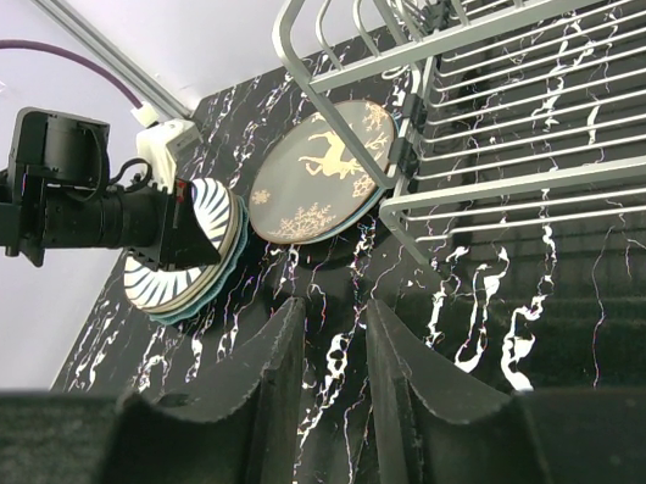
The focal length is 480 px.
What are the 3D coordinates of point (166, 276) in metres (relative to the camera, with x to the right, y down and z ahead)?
(-0.209, 0.046, 0.644)

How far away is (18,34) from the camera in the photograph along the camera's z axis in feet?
2.734

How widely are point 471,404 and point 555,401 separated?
0.039 metres

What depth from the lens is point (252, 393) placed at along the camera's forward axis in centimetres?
7.7

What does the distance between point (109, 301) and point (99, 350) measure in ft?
0.299

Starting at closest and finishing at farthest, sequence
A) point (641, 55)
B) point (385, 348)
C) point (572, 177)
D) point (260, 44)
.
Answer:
point (385, 348)
point (572, 177)
point (641, 55)
point (260, 44)

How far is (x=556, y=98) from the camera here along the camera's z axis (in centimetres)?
45.9

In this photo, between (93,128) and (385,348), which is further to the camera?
(93,128)

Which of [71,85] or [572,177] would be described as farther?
[71,85]

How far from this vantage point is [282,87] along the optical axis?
82.4 centimetres

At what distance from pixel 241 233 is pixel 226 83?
18.72 inches

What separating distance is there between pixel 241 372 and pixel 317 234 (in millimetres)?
434

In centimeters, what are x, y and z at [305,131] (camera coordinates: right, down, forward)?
(-2.3, -15.0, 64.7)

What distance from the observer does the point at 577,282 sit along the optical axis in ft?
1.172

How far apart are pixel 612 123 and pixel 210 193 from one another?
1.617ft

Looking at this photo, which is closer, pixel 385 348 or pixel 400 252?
pixel 385 348

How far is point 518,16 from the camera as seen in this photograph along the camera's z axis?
9.61 inches

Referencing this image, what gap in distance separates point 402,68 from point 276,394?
2.046 ft

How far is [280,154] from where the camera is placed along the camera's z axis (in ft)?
2.141

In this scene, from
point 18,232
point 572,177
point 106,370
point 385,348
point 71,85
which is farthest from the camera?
point 71,85

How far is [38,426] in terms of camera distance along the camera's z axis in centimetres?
3.3

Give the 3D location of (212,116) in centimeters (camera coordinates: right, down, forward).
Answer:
(-21.3, -24.3, 93.5)

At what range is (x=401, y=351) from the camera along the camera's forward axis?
0.318ft
